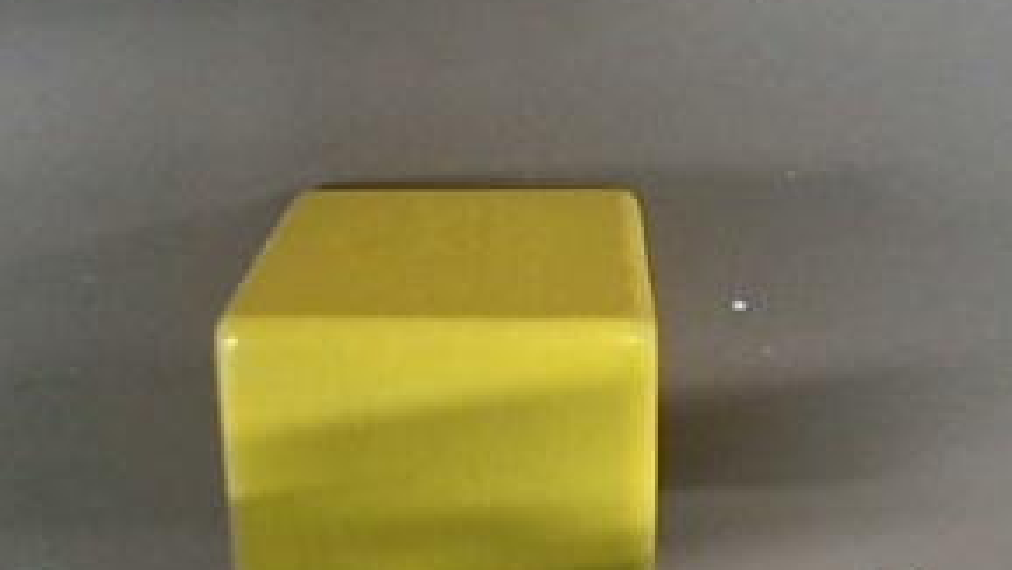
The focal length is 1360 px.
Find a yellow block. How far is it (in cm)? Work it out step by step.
Pixel: (432, 351)
Endpoints: (225, 444), (653, 444)
Size in the image = 653 − 225 = 428 px
Actual size ≈ 5.0 cm
Distance from the camera = focal length × actual size ÷ size in the image = 1360 × 5.0 ÷ 428 = 15.9 cm
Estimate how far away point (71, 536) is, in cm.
21.3
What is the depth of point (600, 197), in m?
0.20
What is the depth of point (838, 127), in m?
0.20
